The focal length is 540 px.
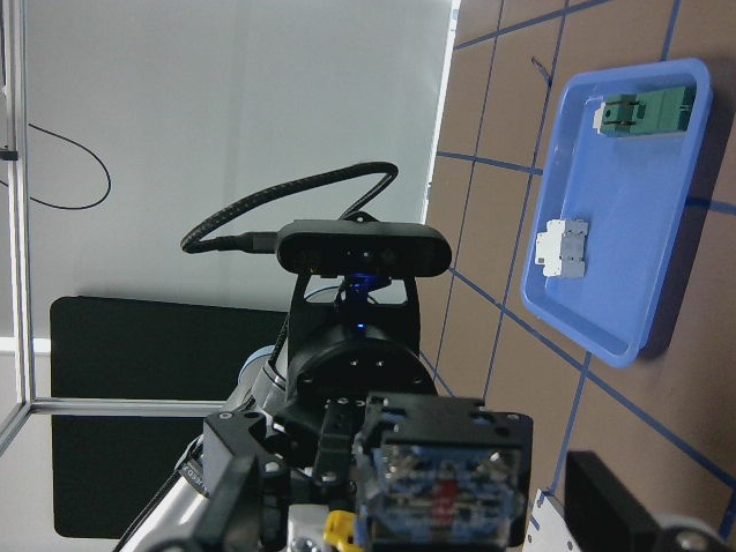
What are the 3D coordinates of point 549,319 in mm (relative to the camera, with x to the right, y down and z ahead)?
(253, 60, 749)

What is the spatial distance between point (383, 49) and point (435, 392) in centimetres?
201.0

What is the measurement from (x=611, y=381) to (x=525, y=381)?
0.20 metres

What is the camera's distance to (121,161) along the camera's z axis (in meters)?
2.01

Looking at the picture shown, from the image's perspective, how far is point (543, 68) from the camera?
85.0 cm

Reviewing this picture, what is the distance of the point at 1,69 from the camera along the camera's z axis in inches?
42.44

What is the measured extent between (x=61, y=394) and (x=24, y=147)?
142.6 cm

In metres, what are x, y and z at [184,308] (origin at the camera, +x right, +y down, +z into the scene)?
(-0.739, 0.133, 2.165)

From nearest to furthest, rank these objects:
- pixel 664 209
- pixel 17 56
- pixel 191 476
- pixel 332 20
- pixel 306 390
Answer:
1. pixel 306 390
2. pixel 191 476
3. pixel 664 209
4. pixel 17 56
5. pixel 332 20

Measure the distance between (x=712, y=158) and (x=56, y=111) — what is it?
2.09 m

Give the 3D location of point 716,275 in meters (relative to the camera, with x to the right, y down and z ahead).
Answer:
(0.335, -0.001, 0.514)

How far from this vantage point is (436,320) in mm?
1224

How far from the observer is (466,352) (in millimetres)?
1056

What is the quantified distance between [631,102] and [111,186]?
1.91 meters

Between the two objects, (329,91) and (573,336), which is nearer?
(573,336)

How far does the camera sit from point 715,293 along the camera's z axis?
514mm

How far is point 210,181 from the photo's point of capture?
207.9 centimetres

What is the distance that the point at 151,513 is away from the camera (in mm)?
508

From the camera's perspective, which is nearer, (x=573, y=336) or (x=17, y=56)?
(x=573, y=336)

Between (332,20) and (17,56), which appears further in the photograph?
(332,20)

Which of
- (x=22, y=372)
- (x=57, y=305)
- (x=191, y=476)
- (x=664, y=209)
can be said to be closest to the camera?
(x=191, y=476)

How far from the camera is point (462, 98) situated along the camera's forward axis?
116.5cm

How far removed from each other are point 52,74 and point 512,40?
66.64 inches
